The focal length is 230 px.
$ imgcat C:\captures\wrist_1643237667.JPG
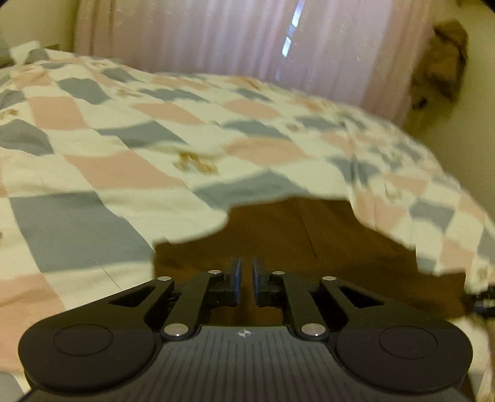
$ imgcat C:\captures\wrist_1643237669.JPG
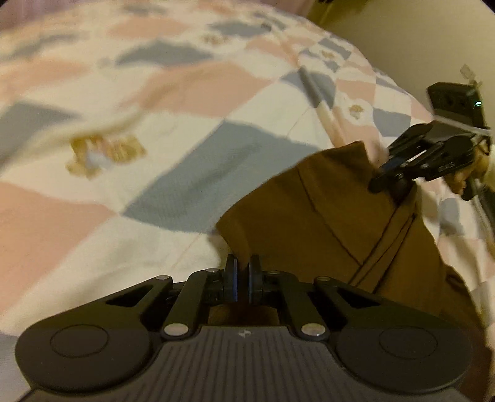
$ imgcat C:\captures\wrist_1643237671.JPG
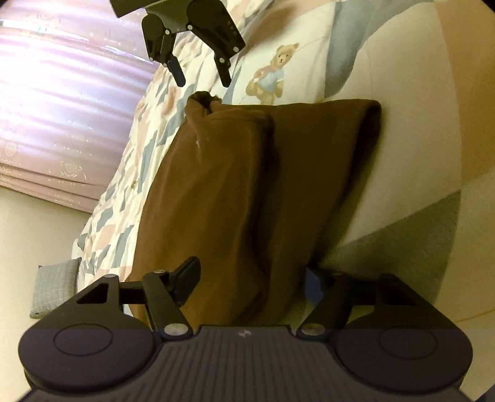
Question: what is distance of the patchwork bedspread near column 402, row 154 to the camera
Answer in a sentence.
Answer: I'd say 9 cm.

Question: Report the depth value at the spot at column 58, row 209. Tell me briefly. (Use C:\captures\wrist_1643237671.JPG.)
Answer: About 161 cm.

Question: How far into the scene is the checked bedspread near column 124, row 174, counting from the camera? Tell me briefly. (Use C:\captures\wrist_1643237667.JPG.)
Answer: Approximately 30 cm.

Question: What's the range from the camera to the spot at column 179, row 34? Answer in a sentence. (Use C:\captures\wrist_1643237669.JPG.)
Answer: I'd say 31 cm.

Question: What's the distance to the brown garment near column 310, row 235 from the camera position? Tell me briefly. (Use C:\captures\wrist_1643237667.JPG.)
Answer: 28 cm, roughly.

